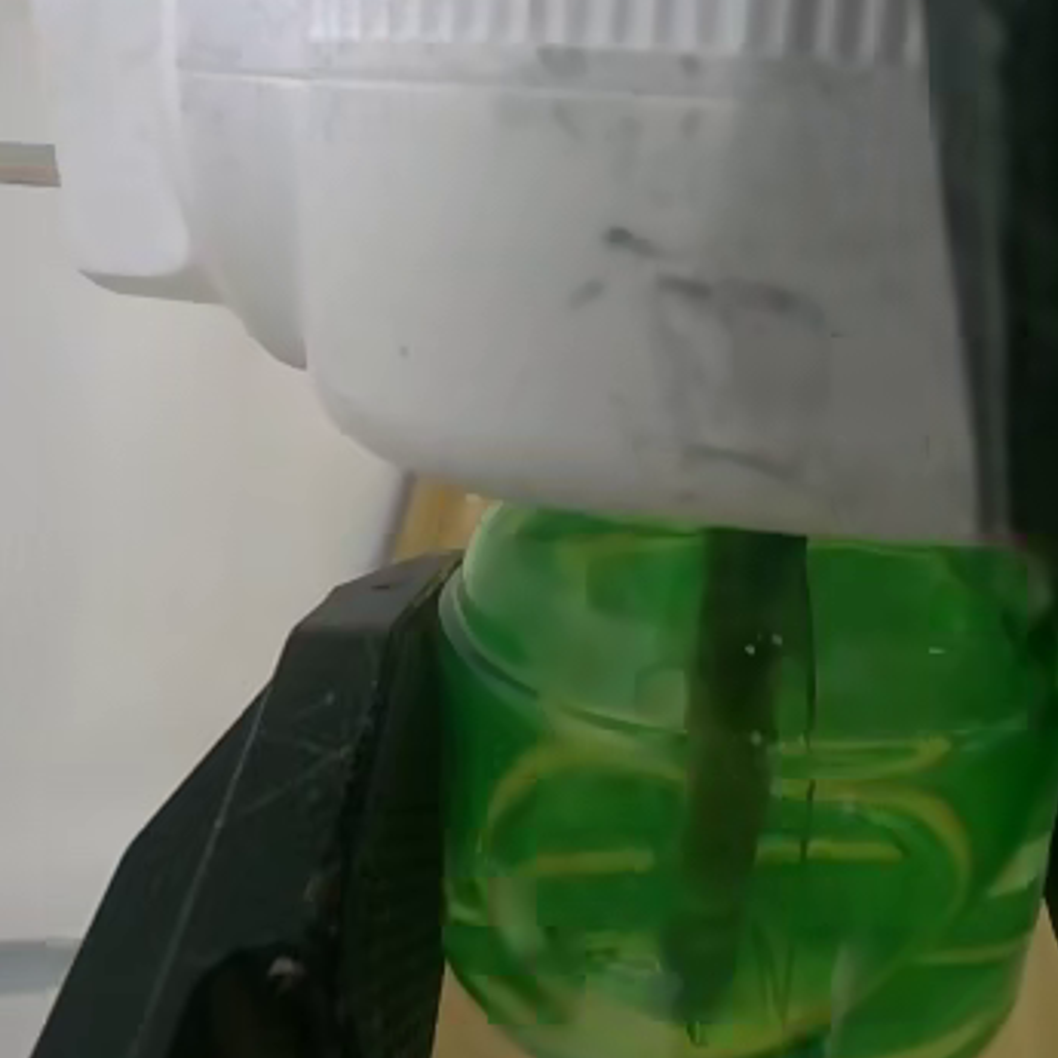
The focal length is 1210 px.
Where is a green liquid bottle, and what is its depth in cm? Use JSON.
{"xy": [762, 792], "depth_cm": 6.9}
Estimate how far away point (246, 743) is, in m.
0.070
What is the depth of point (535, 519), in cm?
7.5
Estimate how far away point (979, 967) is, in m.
0.075
